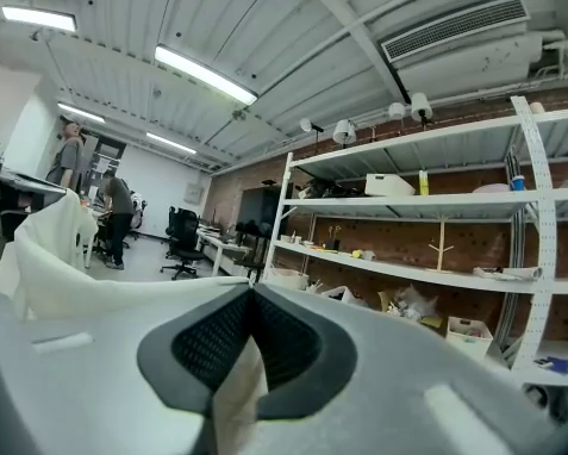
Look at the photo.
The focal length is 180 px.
The camera's distance to the spot at column 128, row 178 is greater than its distance to the spot at column 286, row 66 by 7.3 feet.
In the comparison between the spot at column 388, row 248 and the spot at column 118, row 240, the closer to the camera is the spot at column 388, row 248.
The 3D distance between the spot at column 118, row 240 and the spot at column 245, row 58 comes to 9.4 feet.
